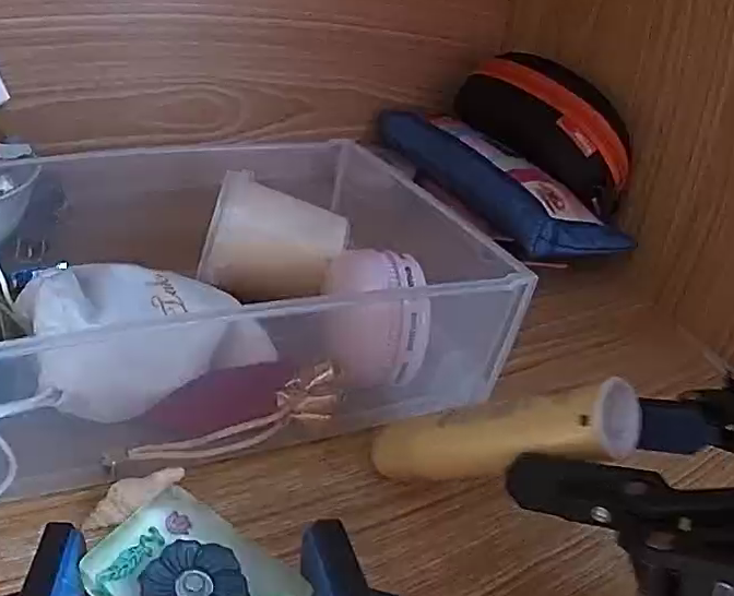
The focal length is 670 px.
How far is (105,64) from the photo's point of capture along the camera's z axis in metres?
0.395

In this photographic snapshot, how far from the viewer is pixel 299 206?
1.085 ft

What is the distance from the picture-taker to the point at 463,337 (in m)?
0.282

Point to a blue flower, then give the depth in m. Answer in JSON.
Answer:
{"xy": [196, 595], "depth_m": 0.103}

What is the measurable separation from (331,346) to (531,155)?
304 mm

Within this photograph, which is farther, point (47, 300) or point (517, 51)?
point (517, 51)

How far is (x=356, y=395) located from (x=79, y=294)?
0.118m

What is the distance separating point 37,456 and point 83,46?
287 millimetres

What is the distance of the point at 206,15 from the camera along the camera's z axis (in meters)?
0.419

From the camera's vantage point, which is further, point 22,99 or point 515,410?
point 22,99

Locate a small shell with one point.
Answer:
(139,497)

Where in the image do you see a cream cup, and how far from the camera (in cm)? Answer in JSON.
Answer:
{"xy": [275, 234], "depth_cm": 31.1}

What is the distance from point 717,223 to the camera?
1.454 feet

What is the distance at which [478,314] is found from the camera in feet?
0.907

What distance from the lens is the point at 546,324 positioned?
0.421 m

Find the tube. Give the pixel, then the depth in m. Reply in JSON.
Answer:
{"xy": [505, 430], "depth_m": 0.225}

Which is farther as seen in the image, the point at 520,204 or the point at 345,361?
the point at 520,204

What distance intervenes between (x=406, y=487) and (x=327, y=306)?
88 millimetres

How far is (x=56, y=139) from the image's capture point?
397 mm

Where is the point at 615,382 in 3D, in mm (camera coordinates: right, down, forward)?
(81, 25, 205)

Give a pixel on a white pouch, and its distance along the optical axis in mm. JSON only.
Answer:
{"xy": [133, 337], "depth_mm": 197}

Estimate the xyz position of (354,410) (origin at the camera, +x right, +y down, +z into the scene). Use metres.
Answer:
(-0.005, 0.047, 0.280)

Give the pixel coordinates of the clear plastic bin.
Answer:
(461,343)
